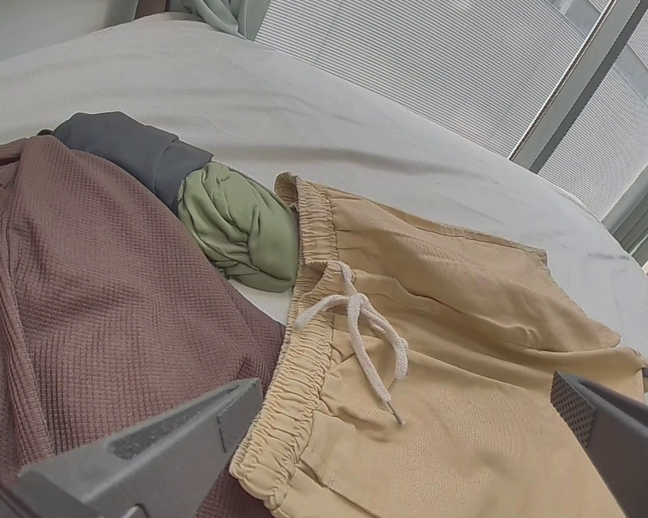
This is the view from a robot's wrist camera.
Quick one: depth of pixel 428,127?
(a) 93.7 cm
(b) 44.3 cm
(c) 21.0 cm
a
Quick one: depth of pixel 448,112?
(a) 115.6 cm
(b) 36.3 cm
(c) 20.4 cm
(d) 64.8 cm
a
Quick one: depth of pixel 376,159?
(a) 30.4 cm
(b) 50.9 cm
(c) 18.2 cm
b
Quick one: depth of pixel 528,139?
(a) 73.6 cm
(b) 119.1 cm
b
Quick one: depth of pixel 479,454?
(a) 10.9 cm
(b) 19.8 cm
b
Quick one: depth of pixel 290,444?
(a) 45.5 cm
(b) 26.9 cm
(c) 76.9 cm
(d) 16.0 cm
d
Can you tell how far pixel 400,90 is from the camera?
(a) 110.7 cm
(b) 200.4 cm
a
